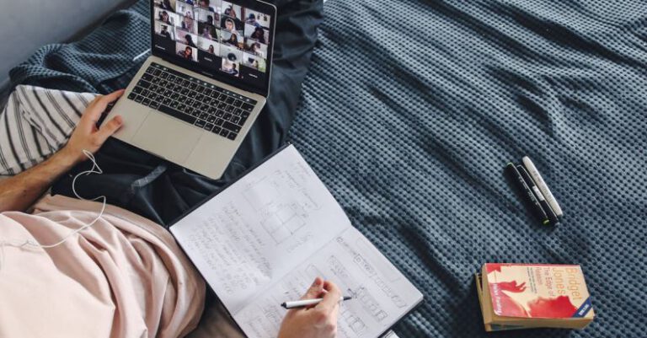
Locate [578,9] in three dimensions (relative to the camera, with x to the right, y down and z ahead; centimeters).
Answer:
(60, -37, 120)

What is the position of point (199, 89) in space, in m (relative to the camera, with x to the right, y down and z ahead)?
(-0.25, -0.16, 1.04)

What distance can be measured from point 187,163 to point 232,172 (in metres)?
0.09

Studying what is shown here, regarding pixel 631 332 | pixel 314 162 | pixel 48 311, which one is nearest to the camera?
pixel 48 311

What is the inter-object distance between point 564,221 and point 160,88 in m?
0.84

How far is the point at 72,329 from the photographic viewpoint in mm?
700

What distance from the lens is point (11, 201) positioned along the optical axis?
0.95m

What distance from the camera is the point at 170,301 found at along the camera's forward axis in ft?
2.79

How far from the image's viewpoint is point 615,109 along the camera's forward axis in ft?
3.55

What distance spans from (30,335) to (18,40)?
954 mm

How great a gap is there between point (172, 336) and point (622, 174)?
894mm

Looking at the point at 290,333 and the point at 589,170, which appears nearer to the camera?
the point at 290,333

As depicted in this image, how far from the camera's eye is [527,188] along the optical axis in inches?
38.8

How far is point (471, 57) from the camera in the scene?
3.79 ft

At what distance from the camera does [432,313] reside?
90 cm

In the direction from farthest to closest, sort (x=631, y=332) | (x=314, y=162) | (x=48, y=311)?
(x=314, y=162), (x=631, y=332), (x=48, y=311)

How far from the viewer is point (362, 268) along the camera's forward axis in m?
0.91

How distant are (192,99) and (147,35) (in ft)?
0.96

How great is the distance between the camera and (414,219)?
3.20 feet

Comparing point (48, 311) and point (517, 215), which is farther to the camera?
point (517, 215)

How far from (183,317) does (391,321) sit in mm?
346

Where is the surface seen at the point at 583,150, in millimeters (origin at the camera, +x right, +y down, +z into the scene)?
(525, -37, 1036)
